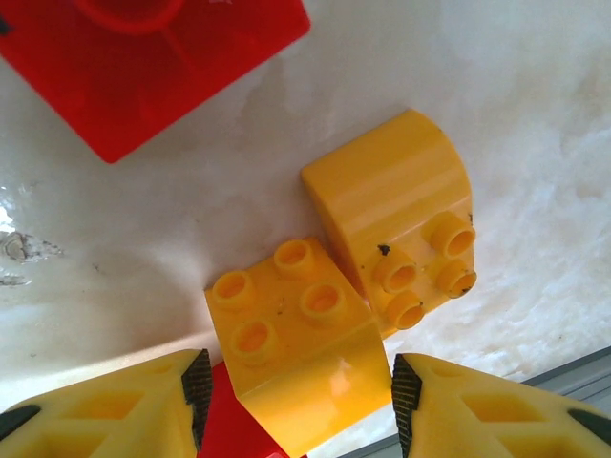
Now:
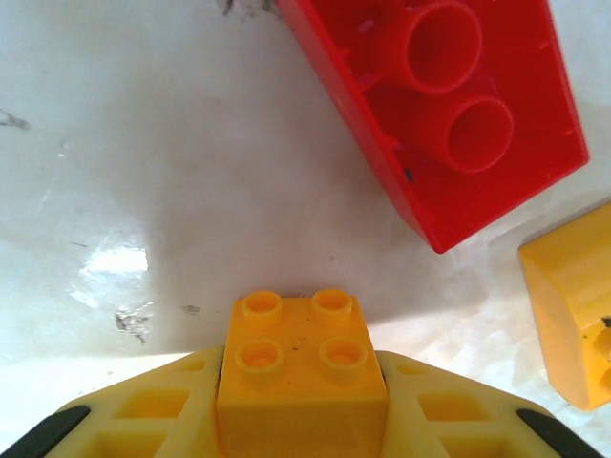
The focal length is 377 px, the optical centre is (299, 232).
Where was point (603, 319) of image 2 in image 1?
[379, 246]
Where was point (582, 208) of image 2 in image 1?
[369, 123]
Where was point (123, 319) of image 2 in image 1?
moved
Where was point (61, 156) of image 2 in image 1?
out of view
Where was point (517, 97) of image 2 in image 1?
out of view
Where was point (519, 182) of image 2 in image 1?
[214, 55]
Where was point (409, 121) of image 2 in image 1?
out of view
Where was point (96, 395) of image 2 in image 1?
on the gripper
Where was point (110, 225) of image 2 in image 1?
out of view
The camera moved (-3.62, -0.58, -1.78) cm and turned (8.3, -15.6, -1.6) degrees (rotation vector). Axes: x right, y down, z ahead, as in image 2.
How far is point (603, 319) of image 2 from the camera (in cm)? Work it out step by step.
Same point in image 1: (379, 246)
Lens distortion: small
With the camera's turn undone = (379, 246) rotated by (-8.3, 15.6, 1.6) degrees = (497, 310)
Parallax in x = 497 - 603 = -106 px
Pixels from centre = 497 - 299 = 198 px
Depth = (focal length * move right - pixels from centre * move ahead) / parallax = (377 * (-3.62) - 198 * (-1.78)) / (-106) = (-1364.74 - (-352.44)) / (-106) = -1012.3 / (-106) = 9.5 cm
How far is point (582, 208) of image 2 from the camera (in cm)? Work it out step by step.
Same point in image 1: (369, 123)
Lens distortion: small
With the camera's turn undone = (369, 123) rotated by (-8.3, 15.6, 1.6) degrees = (482, 177)
Parallax in x = 482 - 582 = -100 px
Pixels from centre = 482 - 299 = 183 px
Depth = (focal length * move right - pixels from centre * move ahead) / parallax = (377 * (-3.62) - 183 * (-1.78)) / (-100) = (-1364.74 - (-325.74)) / (-100) = -1039 / (-100) = 10.4 cm
